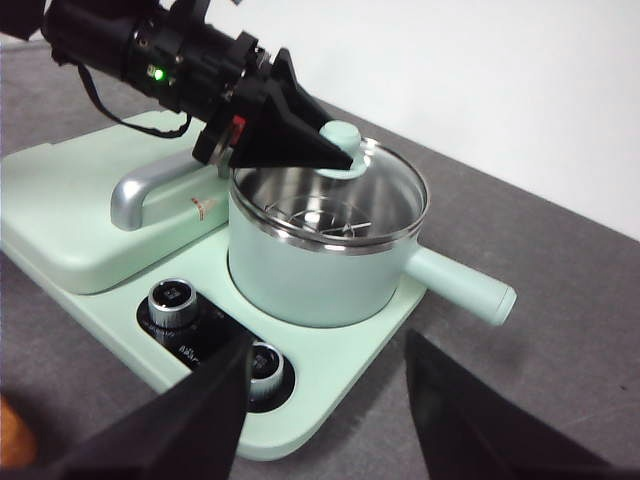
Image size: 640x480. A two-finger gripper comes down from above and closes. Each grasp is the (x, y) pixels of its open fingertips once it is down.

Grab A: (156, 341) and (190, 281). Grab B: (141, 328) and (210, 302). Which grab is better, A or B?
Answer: B

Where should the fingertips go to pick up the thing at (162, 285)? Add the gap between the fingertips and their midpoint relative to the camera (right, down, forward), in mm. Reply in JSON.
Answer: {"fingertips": [[169, 272], [190, 347]], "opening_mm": 77, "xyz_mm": [-113, 52, 342]}

